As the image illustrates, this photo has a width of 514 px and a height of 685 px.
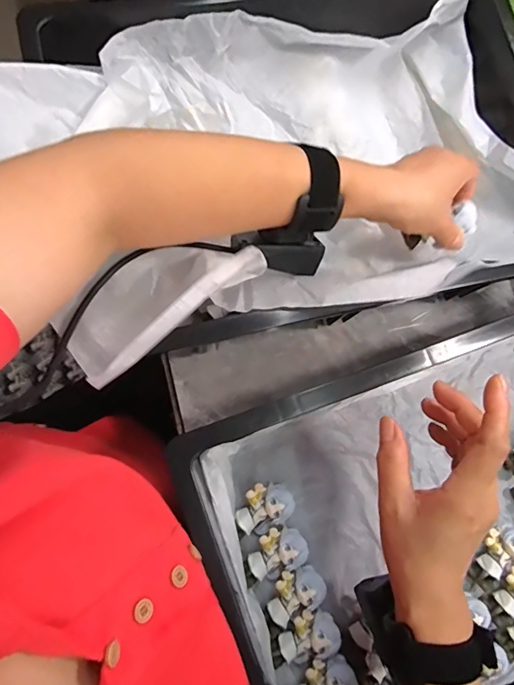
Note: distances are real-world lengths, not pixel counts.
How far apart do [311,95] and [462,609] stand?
455 mm

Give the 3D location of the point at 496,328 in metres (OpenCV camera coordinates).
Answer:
(0.201, -0.012, 0.379)

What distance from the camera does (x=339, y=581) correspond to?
1.324 feet

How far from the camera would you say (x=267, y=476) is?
0.408 meters

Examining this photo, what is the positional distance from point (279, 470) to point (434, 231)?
0.799ft

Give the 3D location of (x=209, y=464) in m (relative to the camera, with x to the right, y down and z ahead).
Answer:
(-0.040, 0.102, 0.376)

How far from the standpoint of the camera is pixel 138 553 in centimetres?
25.6

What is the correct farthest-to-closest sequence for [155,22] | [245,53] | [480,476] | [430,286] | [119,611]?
1. [245,53]
2. [155,22]
3. [430,286]
4. [480,476]
5. [119,611]

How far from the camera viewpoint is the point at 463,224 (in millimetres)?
395

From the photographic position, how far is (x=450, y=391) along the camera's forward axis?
0.310 m

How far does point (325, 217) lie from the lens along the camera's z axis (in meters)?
0.308

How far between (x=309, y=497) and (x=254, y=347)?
0.148 meters

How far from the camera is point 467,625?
0.287 metres

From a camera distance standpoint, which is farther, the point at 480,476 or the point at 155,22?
the point at 155,22

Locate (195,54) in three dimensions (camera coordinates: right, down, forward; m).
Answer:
(-0.059, -0.274, 0.428)

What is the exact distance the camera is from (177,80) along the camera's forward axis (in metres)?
0.432

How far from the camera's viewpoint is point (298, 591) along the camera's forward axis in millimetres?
376

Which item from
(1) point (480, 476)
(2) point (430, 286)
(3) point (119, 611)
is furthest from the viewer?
(2) point (430, 286)

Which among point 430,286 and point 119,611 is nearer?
point 119,611

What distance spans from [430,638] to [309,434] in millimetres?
180

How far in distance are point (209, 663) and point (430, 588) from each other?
141mm

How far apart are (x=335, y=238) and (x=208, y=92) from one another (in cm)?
18.4

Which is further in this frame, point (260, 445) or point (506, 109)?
point (506, 109)
